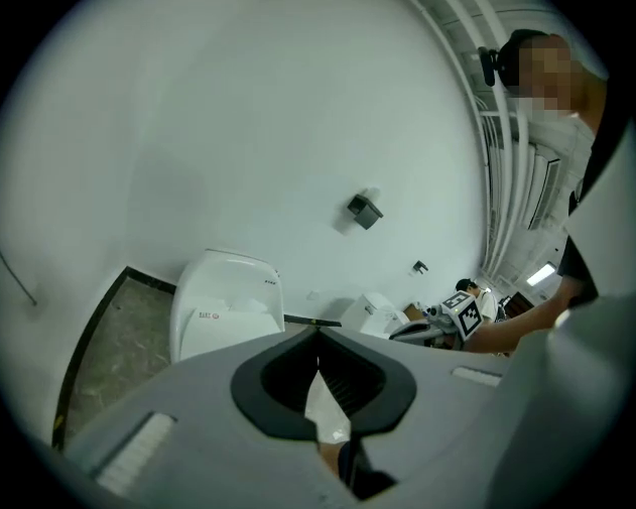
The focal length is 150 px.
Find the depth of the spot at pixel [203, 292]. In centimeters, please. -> 45.4 centimeters
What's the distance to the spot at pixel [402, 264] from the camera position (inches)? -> 56.5 inches
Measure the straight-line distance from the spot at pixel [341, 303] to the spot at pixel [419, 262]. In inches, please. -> 40.2 inches
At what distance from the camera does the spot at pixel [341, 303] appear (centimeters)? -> 140.4 centimeters
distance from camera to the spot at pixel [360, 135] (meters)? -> 0.683 meters
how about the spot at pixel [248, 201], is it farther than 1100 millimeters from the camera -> no
